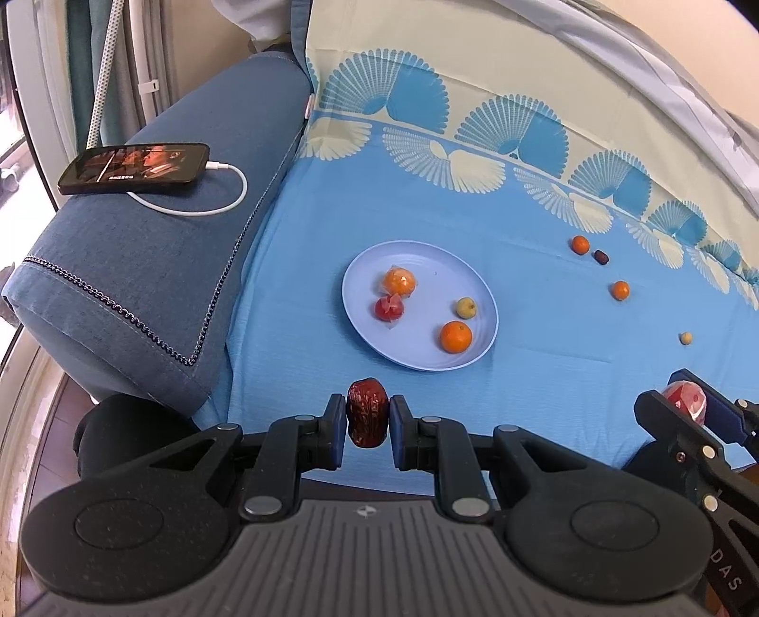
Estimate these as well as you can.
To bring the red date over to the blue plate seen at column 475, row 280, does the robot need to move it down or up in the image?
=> Up.
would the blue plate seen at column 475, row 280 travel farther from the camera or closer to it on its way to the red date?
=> Closer.
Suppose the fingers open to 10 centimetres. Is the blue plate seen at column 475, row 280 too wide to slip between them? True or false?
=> True.
